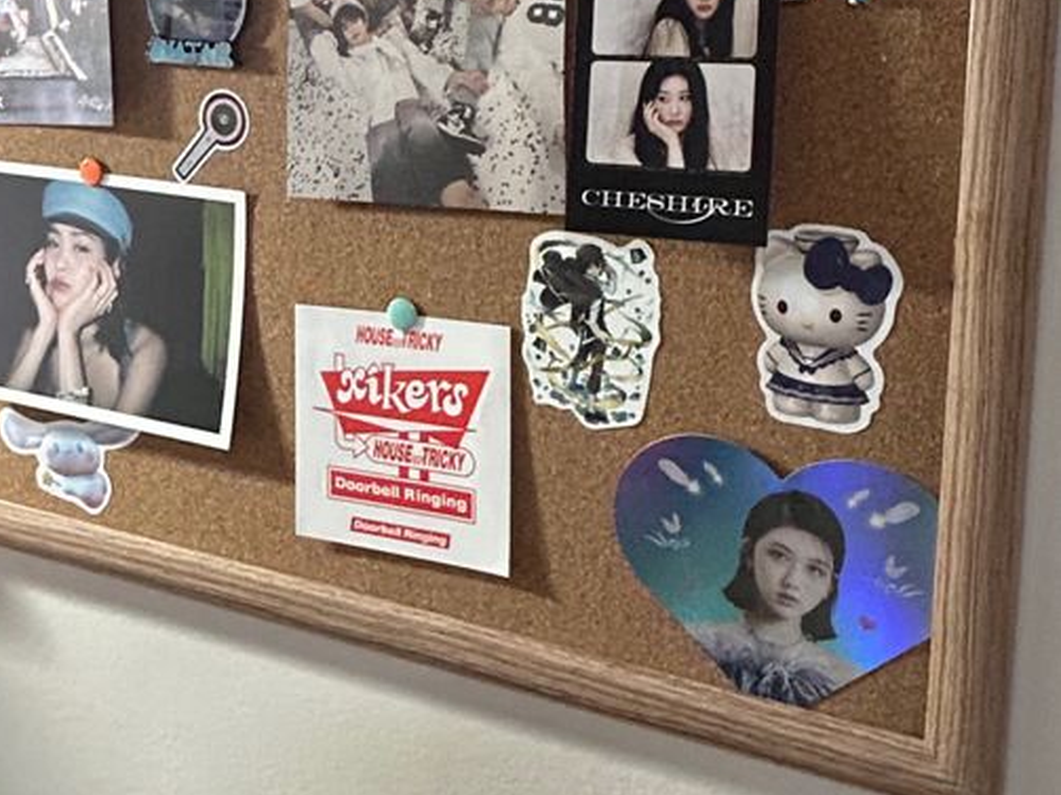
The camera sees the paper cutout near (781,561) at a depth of 64 centimetres.
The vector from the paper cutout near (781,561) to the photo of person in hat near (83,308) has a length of 28 centimetres.
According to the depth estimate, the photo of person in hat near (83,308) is 79 centimetres from the camera.
